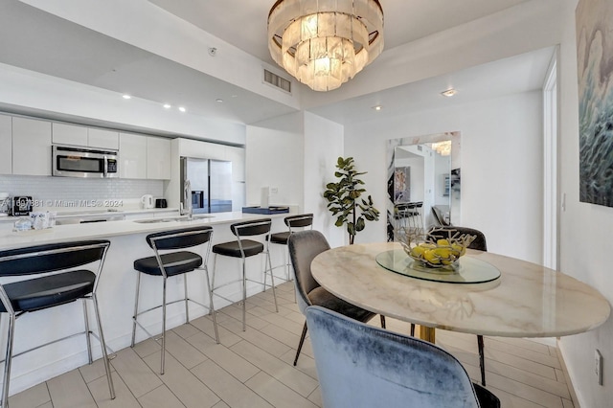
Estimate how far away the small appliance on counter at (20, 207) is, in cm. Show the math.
Opposite edges: (10, 206), (33, 206)
Physical size ≈ 29.2 cm
Size in pixels = 33 − 10 = 23 px
Focal length ≈ 270 px
Distance = focal length × physical size / size in pixels = 270 × 29.2 / 23 = 342.8 cm
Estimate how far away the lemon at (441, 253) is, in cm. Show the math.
Opposite edges: (432, 250), (451, 250)
Physical size ≈ 9.6 cm
Size in pixels = 451 − 432 = 19 px
Distance = focal length × physical size / size in pixels = 270 × 9.6 / 19 = 136.4 cm
